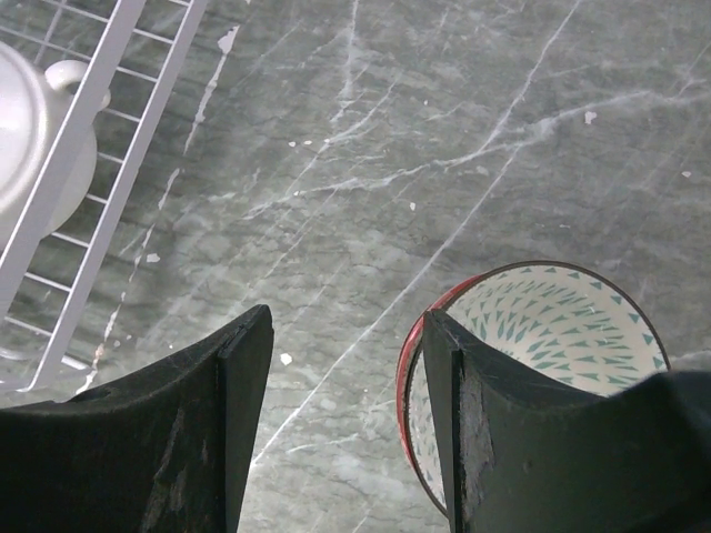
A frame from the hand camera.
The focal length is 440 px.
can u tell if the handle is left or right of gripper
Left for the handle.

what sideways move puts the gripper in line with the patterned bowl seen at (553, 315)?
9.5 cm right.

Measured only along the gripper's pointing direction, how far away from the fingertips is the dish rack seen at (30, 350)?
5.3 cm from the fingertips.

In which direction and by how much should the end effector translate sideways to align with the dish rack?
Estimate: 21.6 cm left.

